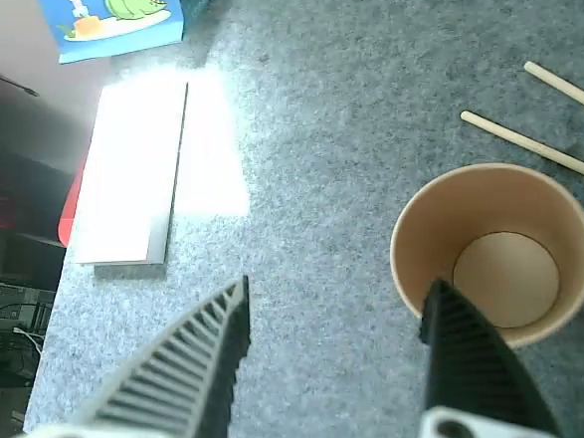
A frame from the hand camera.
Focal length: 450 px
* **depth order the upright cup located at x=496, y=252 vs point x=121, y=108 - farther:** point x=121, y=108
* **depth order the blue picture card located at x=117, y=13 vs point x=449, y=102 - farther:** the blue picture card located at x=117, y=13
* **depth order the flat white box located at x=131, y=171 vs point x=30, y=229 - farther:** point x=30, y=229
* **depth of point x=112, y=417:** 8.1 cm
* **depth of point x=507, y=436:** 7.3 cm
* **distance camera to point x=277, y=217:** 34.7 cm
